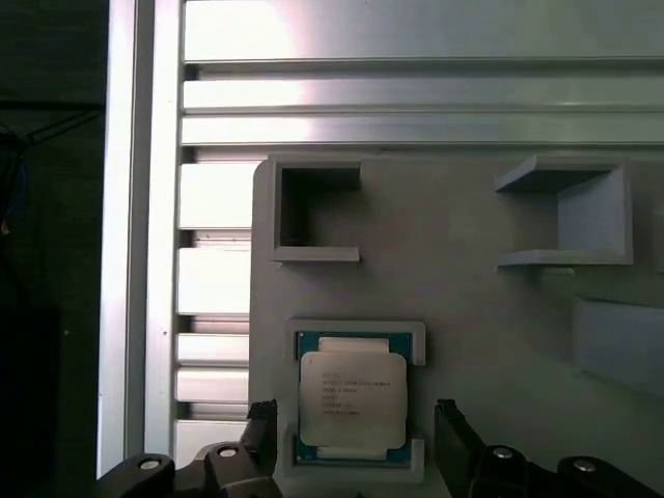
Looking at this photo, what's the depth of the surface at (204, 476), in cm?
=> ~10.1 cm
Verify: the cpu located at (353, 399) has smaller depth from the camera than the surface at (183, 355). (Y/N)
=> Y
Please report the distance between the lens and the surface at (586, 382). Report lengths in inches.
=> ~7.0 in
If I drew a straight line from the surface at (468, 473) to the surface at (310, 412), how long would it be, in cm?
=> ~7.1 cm
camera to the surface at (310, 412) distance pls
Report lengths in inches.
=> ~6.5 in
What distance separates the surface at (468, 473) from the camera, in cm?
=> ~11.1 cm
